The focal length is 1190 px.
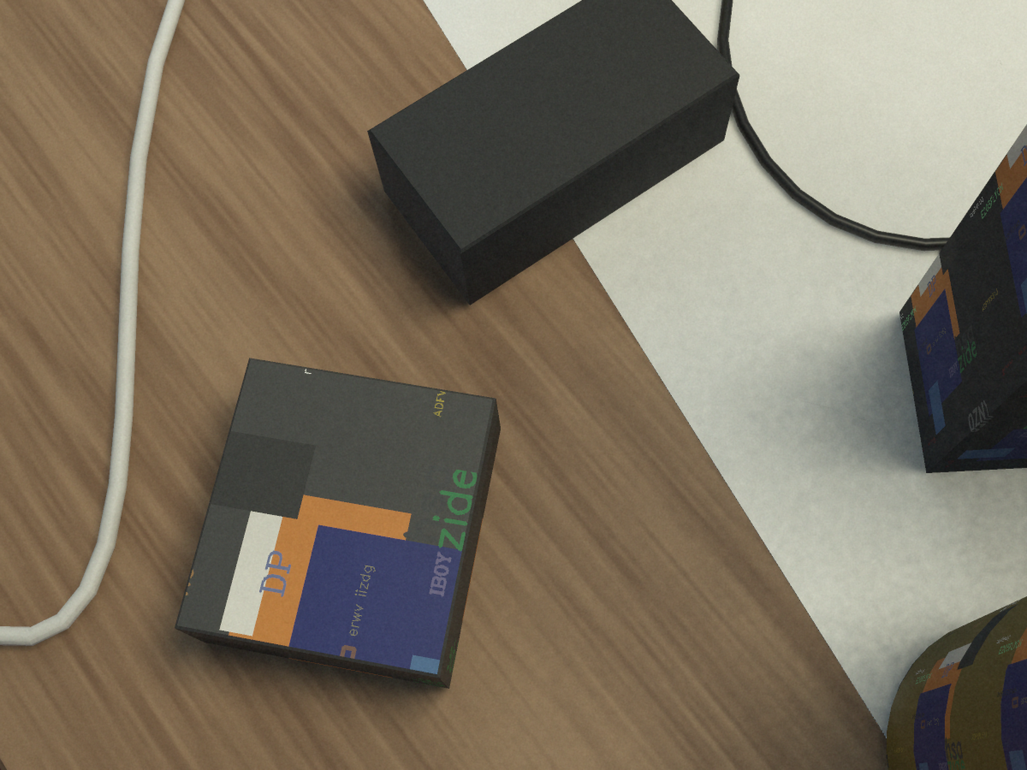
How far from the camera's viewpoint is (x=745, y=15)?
41.6cm

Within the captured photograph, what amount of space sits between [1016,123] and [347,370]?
23.6 cm

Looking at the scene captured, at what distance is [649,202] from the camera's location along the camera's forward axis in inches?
15.48

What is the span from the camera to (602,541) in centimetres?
35.6

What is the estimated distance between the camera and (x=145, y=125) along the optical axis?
1.330ft

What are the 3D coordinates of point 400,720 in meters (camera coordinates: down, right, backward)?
(0.096, -0.032, -0.341)

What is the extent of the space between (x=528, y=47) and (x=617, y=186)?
0.051m

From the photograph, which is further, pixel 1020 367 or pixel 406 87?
pixel 406 87

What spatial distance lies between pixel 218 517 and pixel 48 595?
0.223 feet

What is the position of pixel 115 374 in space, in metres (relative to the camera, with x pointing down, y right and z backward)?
(-0.003, -0.127, -0.380)

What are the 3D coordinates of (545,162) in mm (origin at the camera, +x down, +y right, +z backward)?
(-66, 10, -355)

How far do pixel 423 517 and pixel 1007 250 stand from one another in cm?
16.5

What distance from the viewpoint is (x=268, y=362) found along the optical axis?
34.7cm

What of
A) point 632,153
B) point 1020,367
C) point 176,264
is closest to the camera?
point 1020,367

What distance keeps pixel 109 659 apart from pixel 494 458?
128mm

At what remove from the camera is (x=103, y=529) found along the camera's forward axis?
1.174 ft

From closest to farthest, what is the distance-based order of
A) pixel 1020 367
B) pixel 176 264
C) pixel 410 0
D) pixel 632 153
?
pixel 1020 367
pixel 632 153
pixel 176 264
pixel 410 0

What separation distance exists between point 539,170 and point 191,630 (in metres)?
0.164

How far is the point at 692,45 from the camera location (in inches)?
14.44

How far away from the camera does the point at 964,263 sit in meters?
0.317

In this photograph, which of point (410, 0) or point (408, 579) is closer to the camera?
point (408, 579)

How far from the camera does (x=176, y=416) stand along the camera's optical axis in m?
0.375
